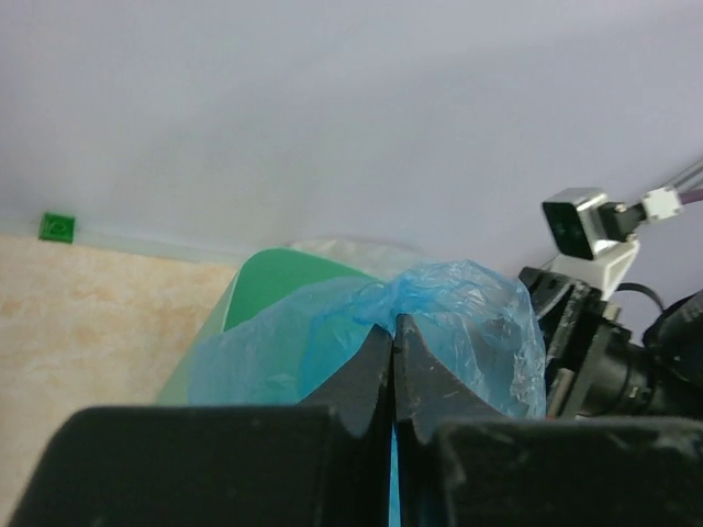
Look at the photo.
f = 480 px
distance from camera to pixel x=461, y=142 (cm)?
Approx. 62.7 cm.
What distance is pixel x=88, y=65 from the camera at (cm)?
Approx. 44.7 cm.
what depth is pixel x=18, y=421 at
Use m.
Approx. 0.469 m.
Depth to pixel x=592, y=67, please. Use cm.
Approx. 56.5 cm.
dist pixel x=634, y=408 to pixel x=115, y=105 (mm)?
Approx. 517 mm.
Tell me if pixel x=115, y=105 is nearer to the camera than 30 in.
Yes.
